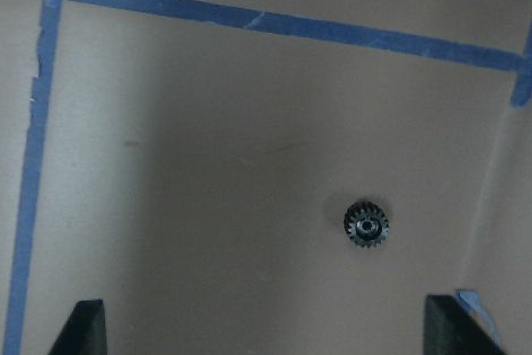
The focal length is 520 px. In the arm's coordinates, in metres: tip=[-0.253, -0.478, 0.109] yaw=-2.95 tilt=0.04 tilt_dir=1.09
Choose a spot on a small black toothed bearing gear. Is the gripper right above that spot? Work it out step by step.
Small black toothed bearing gear: at (366, 223)
Going straight down, the gripper lands at: (251, 197)
Error right in the image: about 0.060 m
Error up in the image: about -0.014 m
Image right, in the arm's axes = (cos(yaw), sin(yaw)) = (cos(-2.95), sin(-2.95)) = (-0.982, -0.190)
Image up, in the arm's axes = (-sin(yaw), cos(yaw)) = (0.190, -0.982)
Move = error right * image right + error up * image up = 0.060 * (-0.982, -0.190) + (-0.014) * (0.190, -0.982) = (-0.062, 0.002) m
New position = tip + move = (-0.253, -0.478) + (-0.062, 0.002) = (-0.315, -0.476) m
Length of the move = sqrt((-0.062)^2 + 0.002^2) = 0.062 m
Lined up (within 0.02 m)? 0.062 >= 0.02, so no
